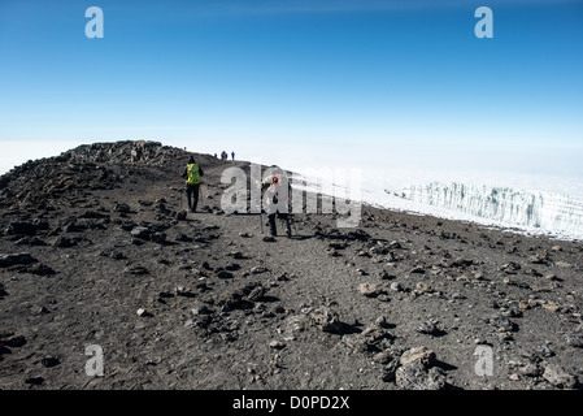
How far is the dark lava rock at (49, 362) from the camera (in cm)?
444.1
